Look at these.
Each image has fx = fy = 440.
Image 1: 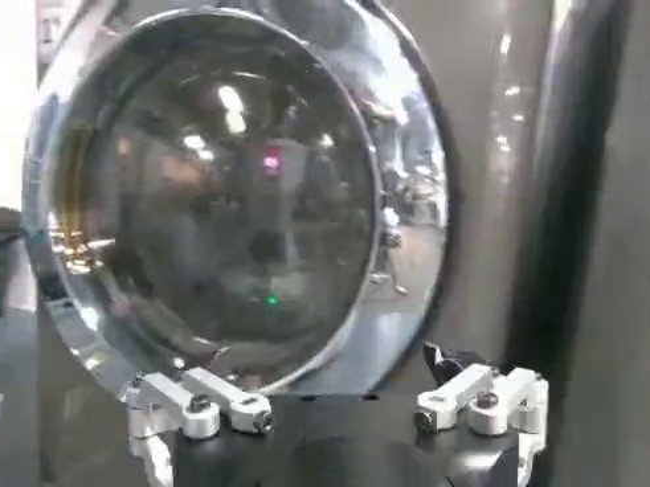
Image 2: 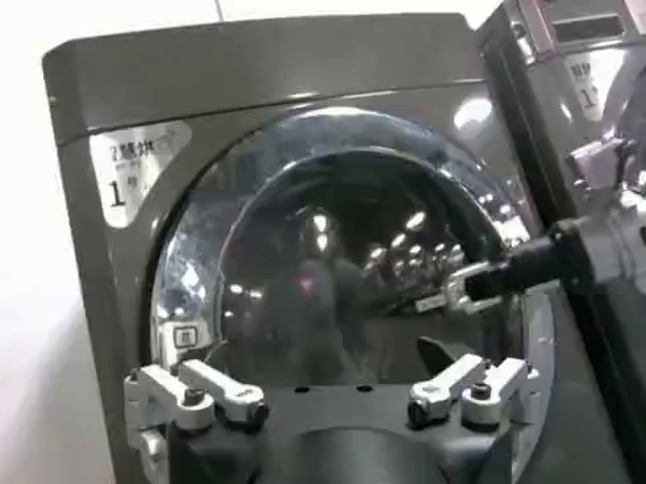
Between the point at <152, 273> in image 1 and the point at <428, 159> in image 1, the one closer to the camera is the point at <428, 159> in image 1.
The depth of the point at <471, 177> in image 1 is 46 centimetres.
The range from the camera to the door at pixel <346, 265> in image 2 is 57 centimetres.
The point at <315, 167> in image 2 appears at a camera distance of 56 centimetres.
